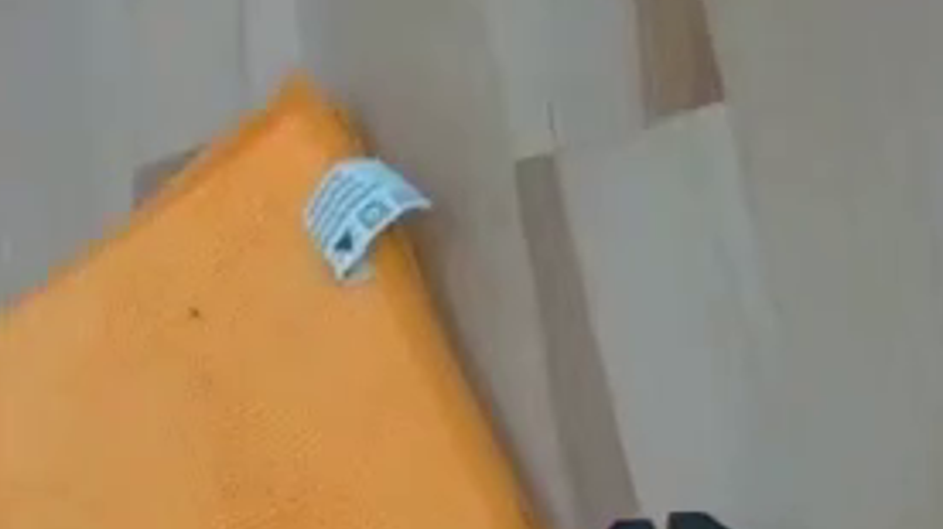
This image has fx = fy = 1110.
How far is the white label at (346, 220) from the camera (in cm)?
24.3
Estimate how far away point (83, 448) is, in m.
0.255
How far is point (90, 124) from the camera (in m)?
0.277
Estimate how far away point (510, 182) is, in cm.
24.8
